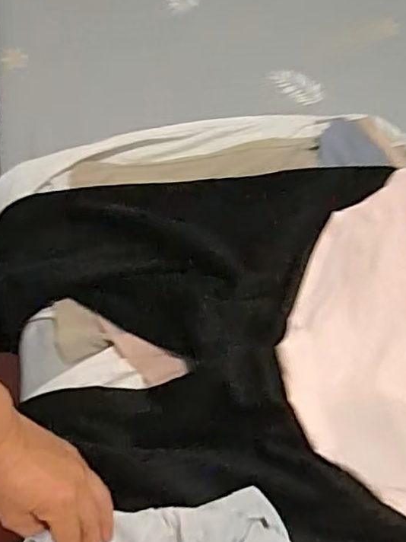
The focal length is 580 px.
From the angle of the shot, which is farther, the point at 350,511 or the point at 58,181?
the point at 58,181

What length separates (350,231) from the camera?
669mm

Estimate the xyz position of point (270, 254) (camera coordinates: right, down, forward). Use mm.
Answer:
(79, -20, 673)

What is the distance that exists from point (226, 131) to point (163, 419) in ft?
1.268

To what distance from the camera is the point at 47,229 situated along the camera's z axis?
0.731 metres

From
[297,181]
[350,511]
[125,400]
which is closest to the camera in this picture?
[350,511]

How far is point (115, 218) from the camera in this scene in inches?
28.59

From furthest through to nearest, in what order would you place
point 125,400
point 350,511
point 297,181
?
point 297,181, point 125,400, point 350,511

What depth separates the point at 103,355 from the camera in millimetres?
639

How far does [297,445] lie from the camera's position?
0.587 metres

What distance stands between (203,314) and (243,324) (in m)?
0.047

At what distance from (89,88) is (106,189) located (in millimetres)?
637

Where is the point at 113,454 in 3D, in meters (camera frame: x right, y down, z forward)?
(-0.087, 0.180, 0.592)

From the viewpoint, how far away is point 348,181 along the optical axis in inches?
27.43

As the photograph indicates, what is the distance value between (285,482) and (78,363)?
252 mm

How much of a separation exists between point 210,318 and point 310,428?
15.4cm

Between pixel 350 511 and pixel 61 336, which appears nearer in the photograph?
pixel 350 511

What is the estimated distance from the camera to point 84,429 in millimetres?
602

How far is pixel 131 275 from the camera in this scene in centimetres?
68.7

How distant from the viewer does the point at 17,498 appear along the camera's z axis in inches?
16.73

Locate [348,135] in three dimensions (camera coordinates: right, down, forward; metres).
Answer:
(0.195, -0.180, 0.763)

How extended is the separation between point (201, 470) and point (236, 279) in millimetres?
206
